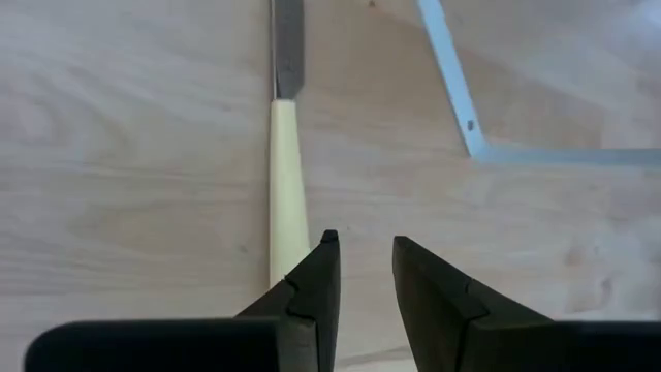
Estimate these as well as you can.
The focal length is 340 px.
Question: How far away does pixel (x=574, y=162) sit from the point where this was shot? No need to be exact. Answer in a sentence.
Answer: From where the picture was taken, pixel (x=574, y=162) is about 29 centimeters away.

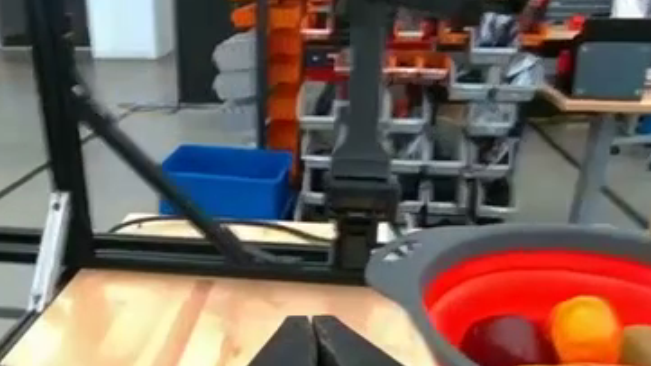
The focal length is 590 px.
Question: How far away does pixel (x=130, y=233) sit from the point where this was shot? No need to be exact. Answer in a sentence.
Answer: From where the picture was taken, pixel (x=130, y=233) is about 79 centimeters away.

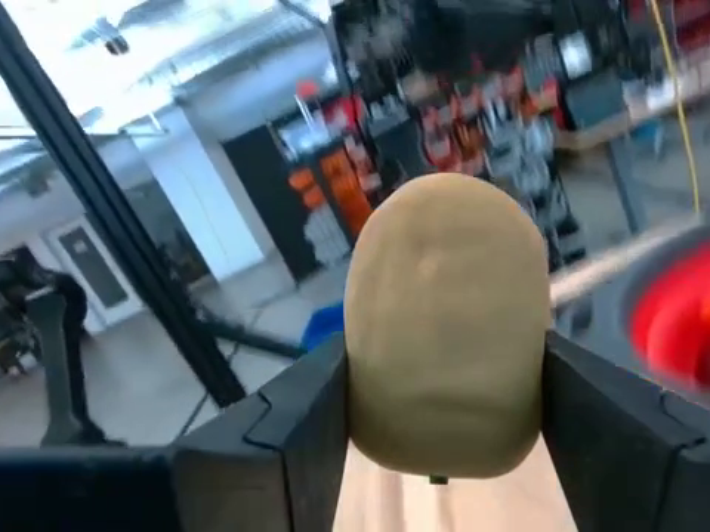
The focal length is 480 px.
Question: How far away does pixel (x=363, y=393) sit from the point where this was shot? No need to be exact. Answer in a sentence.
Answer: From where the picture was taken, pixel (x=363, y=393) is about 9 centimeters away.

